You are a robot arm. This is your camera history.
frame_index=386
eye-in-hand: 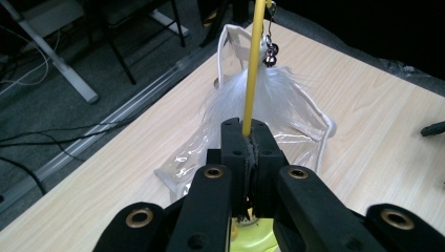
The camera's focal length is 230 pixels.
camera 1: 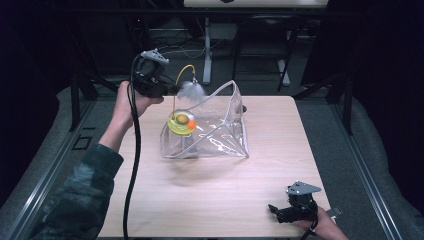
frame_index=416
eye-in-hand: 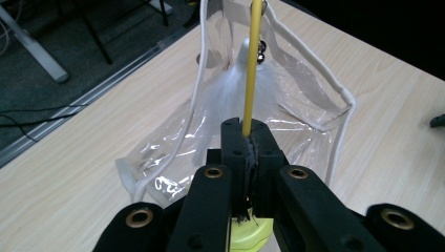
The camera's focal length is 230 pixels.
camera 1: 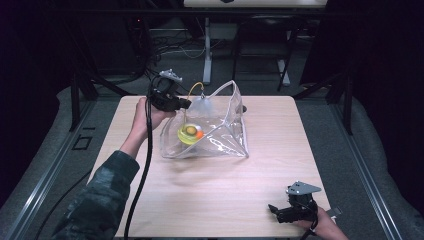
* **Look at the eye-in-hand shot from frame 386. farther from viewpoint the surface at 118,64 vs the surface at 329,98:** surface at 118,64
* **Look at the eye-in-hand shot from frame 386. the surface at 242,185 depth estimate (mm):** 86
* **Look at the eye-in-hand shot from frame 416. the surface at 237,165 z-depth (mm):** 84
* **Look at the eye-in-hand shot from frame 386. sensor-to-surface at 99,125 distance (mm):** 1277
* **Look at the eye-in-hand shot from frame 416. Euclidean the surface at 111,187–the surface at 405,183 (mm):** 432
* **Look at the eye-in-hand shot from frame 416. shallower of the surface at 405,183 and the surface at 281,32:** surface at 281,32
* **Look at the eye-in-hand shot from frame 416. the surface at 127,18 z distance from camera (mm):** 1456
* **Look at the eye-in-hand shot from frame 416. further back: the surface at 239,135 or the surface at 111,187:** surface at 111,187
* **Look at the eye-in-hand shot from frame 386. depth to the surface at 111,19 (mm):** 1092
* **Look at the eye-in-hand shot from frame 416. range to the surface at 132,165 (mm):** 343
